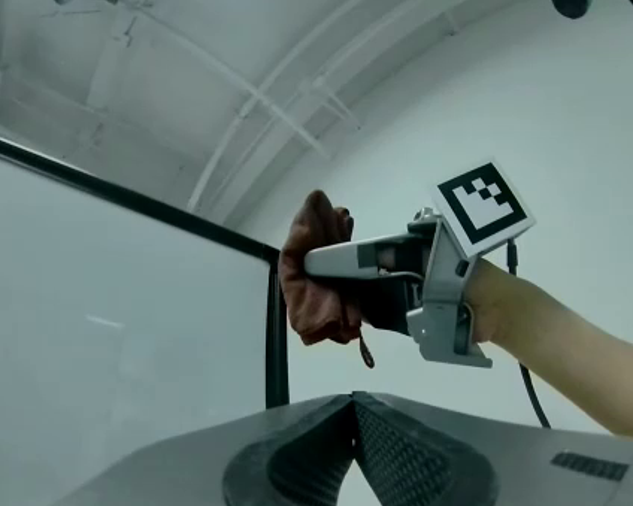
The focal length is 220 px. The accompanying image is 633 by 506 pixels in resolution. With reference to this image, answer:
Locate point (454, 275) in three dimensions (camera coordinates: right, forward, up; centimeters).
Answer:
(8.4, 12.1, -1.2)

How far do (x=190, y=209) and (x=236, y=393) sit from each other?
1813 mm

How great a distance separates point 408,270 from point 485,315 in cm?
6.7

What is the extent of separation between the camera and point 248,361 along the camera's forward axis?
158 mm

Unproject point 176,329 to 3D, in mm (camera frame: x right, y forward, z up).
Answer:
(-99, 143, -50)

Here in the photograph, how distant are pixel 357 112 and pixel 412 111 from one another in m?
0.598

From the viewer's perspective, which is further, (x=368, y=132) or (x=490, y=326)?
(x=368, y=132)

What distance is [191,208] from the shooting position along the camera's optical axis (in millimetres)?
1647

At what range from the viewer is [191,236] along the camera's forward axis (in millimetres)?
192

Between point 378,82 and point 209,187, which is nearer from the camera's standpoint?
point 378,82

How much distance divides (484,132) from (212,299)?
3.327 feet

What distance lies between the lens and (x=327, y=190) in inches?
52.19

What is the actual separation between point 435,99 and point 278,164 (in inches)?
54.29

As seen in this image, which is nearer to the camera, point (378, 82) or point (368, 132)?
point (368, 132)

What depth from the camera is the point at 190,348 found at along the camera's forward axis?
0.460 feet

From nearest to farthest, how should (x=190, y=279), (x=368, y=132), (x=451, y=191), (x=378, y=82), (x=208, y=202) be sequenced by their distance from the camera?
(x=451, y=191)
(x=190, y=279)
(x=368, y=132)
(x=378, y=82)
(x=208, y=202)

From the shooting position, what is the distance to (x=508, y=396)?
32.9 centimetres

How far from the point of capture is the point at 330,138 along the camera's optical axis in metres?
1.663

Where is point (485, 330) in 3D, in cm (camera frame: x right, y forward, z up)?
(12.0, 12.7, -5.3)

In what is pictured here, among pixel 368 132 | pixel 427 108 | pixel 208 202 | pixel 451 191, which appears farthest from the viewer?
pixel 208 202

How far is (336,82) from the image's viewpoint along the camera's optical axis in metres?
1.373

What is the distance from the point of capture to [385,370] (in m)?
0.593

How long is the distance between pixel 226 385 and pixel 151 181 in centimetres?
248.2
